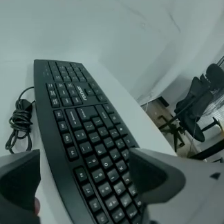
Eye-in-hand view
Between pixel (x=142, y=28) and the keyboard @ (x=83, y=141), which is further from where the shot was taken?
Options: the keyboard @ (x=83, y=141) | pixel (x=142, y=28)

pixel (x=142, y=28)

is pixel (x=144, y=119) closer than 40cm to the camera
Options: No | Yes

Yes

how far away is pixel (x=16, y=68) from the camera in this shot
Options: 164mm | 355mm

164mm

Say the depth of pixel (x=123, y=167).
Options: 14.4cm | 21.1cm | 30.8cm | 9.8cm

14.4cm

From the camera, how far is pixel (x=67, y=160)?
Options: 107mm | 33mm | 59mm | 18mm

107mm

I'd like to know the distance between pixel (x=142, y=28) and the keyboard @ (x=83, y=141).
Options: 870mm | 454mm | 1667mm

454mm

